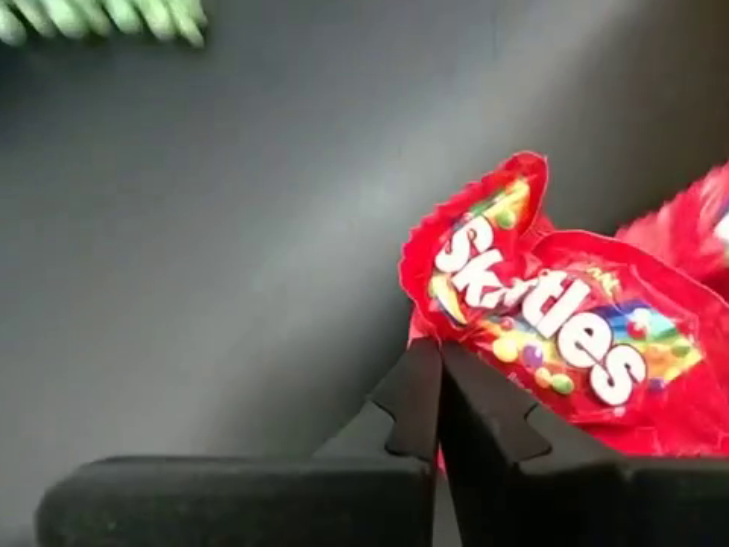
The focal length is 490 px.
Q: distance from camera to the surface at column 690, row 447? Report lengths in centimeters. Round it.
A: about 9 centimeters
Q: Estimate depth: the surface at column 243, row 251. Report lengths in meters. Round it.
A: about 0.14 meters
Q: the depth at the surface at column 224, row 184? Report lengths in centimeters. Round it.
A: about 14 centimeters
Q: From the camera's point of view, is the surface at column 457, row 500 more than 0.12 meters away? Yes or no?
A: no
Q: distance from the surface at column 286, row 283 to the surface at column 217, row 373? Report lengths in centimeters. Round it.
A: about 3 centimeters
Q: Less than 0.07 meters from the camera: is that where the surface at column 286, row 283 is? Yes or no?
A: no
